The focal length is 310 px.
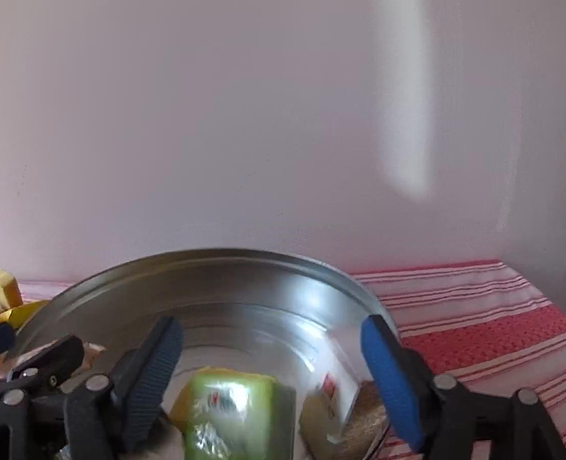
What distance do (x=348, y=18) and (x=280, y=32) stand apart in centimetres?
7.9

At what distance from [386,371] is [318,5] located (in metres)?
0.349

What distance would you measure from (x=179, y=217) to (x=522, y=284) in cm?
45.2

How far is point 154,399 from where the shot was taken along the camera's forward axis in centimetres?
8.2

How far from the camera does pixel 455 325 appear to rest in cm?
26.9

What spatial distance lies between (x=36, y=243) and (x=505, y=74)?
0.709 metres

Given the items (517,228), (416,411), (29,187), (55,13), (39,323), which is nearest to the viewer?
(416,411)

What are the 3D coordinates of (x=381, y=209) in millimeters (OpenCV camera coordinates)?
(119, -25, 364)

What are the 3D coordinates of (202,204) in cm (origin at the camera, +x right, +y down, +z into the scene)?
(-9.3, -2.9, 35.0)

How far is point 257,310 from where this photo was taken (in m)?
0.288

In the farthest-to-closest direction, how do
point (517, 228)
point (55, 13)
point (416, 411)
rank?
point (517, 228)
point (55, 13)
point (416, 411)

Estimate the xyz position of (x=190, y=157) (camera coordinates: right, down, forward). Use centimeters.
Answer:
(-10.2, -8.1, 33.1)

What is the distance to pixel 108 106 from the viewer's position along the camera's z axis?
0.302 meters

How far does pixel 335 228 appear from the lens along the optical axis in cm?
36.9

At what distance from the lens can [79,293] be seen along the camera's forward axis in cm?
23.1

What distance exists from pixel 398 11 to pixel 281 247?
323mm

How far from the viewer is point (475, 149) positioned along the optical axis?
0.342 m

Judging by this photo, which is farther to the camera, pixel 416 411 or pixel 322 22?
pixel 322 22

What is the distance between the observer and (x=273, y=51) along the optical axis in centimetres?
29.6

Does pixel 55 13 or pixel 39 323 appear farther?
pixel 55 13

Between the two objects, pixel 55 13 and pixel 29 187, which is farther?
pixel 29 187

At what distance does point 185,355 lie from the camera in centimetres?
24.5

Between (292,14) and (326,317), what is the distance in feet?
1.025
